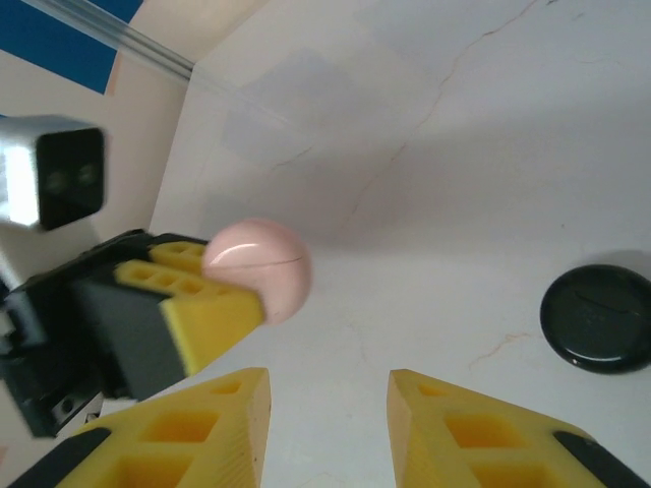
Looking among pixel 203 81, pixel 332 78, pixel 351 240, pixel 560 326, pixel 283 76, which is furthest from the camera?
pixel 203 81

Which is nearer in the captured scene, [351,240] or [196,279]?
[196,279]

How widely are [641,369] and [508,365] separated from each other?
0.202 ft

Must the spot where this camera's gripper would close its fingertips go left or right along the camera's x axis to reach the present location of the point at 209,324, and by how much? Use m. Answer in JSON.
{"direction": "left", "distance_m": 0.046}

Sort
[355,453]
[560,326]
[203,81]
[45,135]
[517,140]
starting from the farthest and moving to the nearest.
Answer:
[203,81] → [355,453] → [517,140] → [560,326] → [45,135]

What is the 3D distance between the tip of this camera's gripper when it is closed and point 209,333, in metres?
0.078

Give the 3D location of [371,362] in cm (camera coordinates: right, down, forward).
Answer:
(3.5, 8.6, 28.4)

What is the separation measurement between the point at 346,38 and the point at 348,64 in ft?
0.125

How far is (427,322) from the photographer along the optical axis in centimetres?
25.8

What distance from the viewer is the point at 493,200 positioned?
24.5 centimetres

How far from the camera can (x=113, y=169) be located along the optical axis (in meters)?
0.777

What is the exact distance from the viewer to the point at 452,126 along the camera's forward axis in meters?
0.283

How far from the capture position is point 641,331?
162mm

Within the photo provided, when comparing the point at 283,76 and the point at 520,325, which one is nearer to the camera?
the point at 520,325

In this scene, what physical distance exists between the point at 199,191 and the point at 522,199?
0.486 m

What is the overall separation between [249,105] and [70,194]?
42.4cm

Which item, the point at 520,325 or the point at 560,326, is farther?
the point at 520,325

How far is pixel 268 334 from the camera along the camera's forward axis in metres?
0.384

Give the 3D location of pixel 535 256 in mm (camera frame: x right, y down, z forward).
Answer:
(118, 8, 218)

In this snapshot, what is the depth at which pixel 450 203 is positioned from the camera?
268 mm

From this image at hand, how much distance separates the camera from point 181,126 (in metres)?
0.768

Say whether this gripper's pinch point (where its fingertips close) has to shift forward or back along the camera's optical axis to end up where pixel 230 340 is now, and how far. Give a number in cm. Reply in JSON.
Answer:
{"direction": "forward", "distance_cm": 6.9}

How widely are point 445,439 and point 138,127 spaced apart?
34.91 inches

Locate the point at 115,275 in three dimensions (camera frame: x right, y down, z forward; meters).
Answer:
(-0.088, 0.014, 0.168)

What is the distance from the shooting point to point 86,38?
2.456ft

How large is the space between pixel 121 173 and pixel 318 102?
538 mm

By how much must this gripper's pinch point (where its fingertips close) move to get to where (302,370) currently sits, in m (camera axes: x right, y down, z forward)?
(-0.018, 0.074, 0.241)
